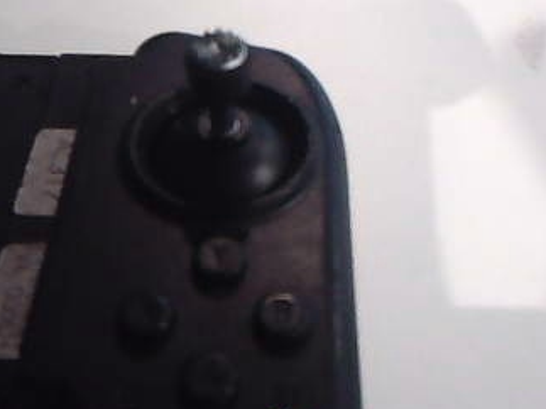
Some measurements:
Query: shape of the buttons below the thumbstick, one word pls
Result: Round
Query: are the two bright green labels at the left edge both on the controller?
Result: They're pale, not bright green.
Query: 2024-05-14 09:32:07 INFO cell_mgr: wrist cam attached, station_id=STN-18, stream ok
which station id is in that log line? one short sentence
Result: The station ID is STN-18.
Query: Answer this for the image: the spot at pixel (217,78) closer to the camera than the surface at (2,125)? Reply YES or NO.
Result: YES
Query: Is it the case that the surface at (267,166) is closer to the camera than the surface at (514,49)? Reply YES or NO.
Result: YES
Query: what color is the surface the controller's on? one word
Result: White
